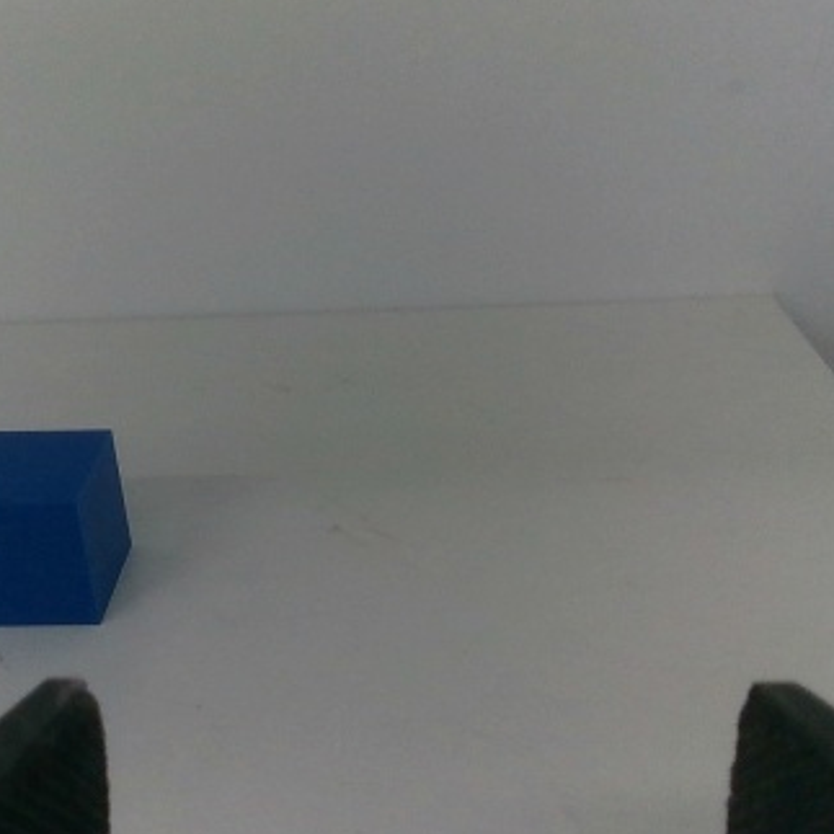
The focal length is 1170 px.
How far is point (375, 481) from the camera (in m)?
0.489
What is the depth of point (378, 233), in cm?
63.1
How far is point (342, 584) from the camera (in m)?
0.427
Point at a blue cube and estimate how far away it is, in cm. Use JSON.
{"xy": [29, 528], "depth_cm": 39.0}
